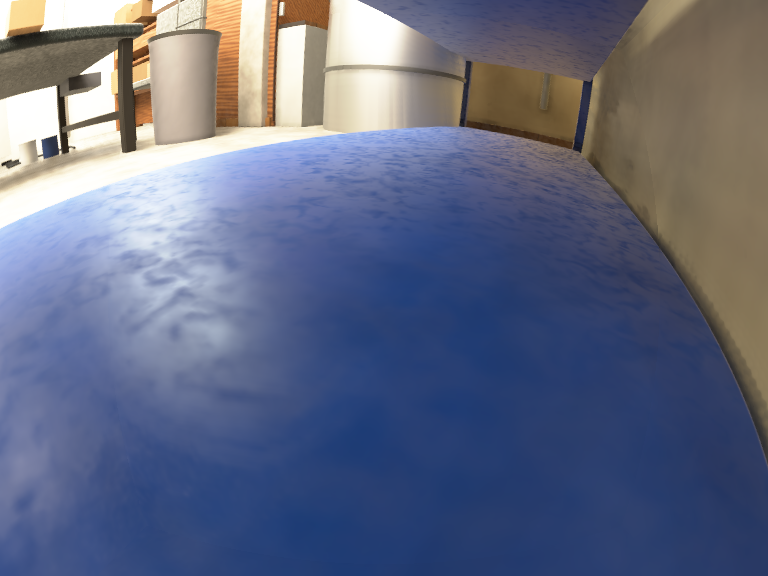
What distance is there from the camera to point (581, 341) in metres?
0.204

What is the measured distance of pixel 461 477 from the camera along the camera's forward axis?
0.400 ft

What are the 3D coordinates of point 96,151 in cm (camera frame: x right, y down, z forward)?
(-228.3, -108.4, 198.4)

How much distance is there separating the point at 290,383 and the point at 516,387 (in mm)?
113

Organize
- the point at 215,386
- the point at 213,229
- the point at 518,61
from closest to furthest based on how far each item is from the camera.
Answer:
1. the point at 215,386
2. the point at 213,229
3. the point at 518,61

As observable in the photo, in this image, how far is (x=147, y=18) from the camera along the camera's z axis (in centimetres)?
350.8

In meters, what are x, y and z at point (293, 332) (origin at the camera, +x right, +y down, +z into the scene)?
(-0.052, 0.025, 0.195)

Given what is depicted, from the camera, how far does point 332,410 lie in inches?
5.86

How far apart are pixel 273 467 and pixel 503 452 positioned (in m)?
0.095

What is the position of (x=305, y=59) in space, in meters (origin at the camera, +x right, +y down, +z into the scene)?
(-0.606, -1.763, 2.272)

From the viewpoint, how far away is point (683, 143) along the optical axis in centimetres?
49.1

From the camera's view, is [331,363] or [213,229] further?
[213,229]

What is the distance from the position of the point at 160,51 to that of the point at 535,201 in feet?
7.441

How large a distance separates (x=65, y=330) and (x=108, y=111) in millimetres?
8155

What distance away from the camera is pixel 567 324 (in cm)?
22.0

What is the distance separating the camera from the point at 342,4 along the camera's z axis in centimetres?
176.7

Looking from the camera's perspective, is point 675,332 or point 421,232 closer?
point 675,332

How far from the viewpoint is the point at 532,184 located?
25.56 inches

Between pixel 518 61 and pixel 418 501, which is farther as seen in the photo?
pixel 518 61

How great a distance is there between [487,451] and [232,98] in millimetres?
3425

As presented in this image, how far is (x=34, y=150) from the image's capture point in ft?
7.070

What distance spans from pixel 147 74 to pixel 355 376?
5933 millimetres

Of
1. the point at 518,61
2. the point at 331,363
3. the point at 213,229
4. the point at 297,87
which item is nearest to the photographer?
the point at 331,363
